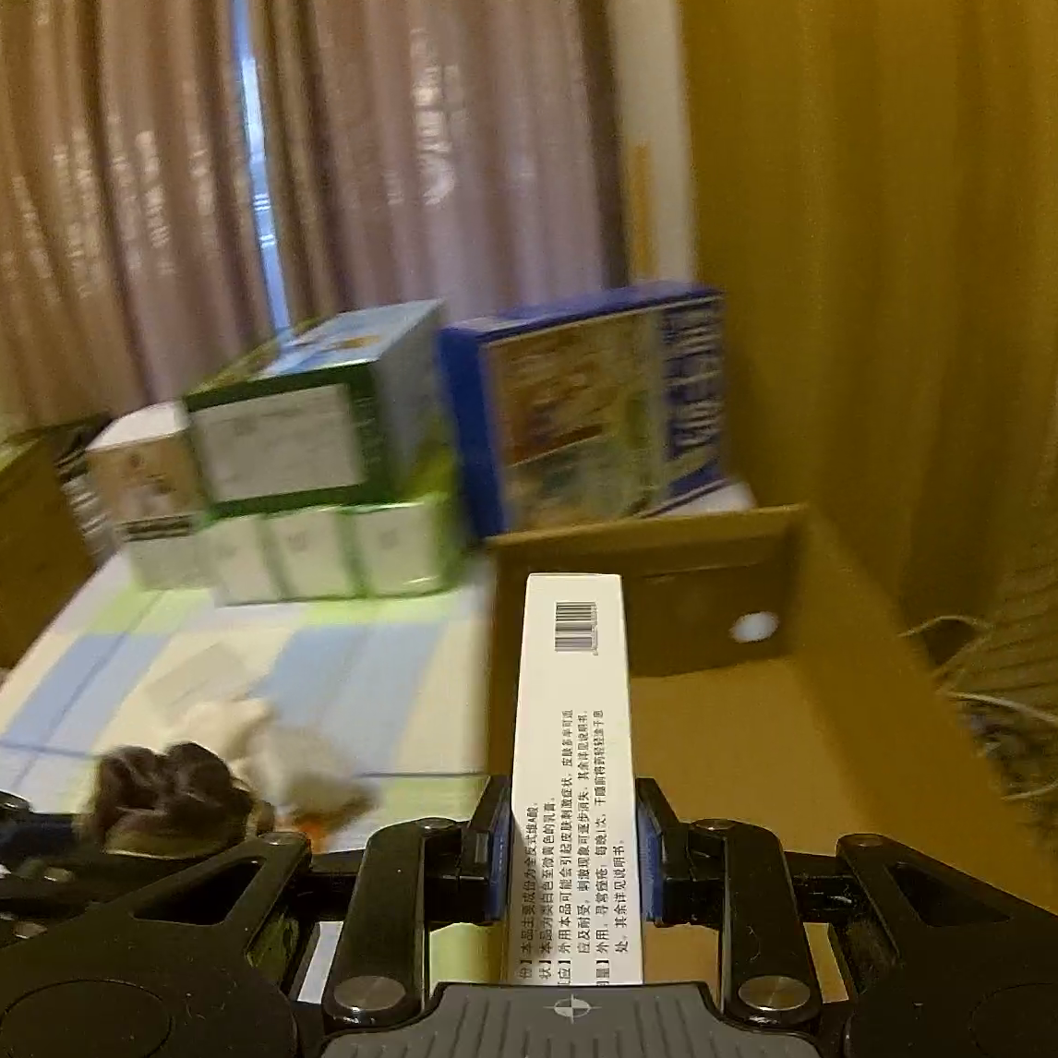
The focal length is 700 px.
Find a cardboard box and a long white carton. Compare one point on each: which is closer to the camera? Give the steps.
Cardboard box: at (584, 404), depth ≈ 60.1 cm
Long white carton: at (574, 862), depth ≈ 11.8 cm
Comparison: 11.8 < 60.1
Closer to the camera: long white carton
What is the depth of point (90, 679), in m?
0.570
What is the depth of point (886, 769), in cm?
36.2
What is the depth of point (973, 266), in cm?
63.7
